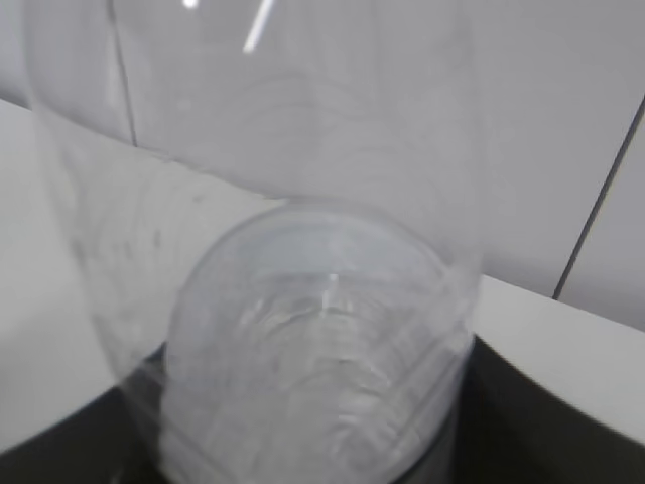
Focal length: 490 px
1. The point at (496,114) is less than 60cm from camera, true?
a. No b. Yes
b.
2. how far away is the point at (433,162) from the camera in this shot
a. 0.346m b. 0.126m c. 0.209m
a.
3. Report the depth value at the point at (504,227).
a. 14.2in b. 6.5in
a.
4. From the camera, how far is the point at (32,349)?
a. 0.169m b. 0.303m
b.
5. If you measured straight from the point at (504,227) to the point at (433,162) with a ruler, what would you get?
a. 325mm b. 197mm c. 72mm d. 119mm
c.
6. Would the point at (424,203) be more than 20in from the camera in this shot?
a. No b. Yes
a.
